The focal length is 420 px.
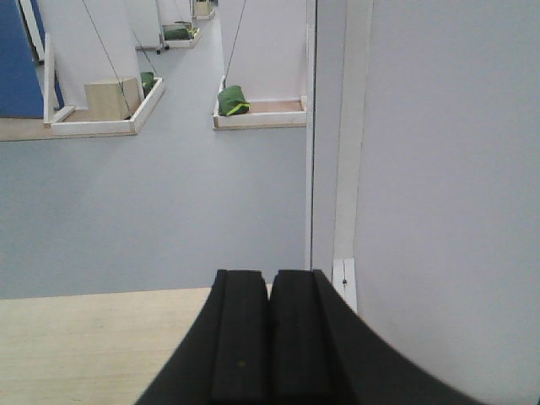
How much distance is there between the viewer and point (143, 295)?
1.438 m

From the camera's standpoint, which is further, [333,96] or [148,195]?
[148,195]

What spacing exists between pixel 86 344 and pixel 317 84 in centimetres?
113.7

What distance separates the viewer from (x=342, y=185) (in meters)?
0.548

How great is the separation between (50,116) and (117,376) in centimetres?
237.6

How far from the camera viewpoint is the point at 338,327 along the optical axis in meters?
0.085

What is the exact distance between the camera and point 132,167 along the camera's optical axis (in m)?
2.365

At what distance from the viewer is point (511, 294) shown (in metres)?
0.633

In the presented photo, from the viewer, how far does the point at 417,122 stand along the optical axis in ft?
1.622

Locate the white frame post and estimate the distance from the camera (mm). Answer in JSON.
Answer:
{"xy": [337, 134], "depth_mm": 511}

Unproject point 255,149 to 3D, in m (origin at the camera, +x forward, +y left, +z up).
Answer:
(2.527, 0.074, 0.232)

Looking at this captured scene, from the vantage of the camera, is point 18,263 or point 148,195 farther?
point 148,195

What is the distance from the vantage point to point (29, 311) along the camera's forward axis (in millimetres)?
1388

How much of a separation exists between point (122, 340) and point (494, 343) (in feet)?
3.306

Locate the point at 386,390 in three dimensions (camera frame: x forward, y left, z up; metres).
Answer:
(0.065, -0.018, -0.031)

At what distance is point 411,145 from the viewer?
19.91 inches

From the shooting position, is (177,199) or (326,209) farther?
(177,199)

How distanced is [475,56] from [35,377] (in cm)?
129.3
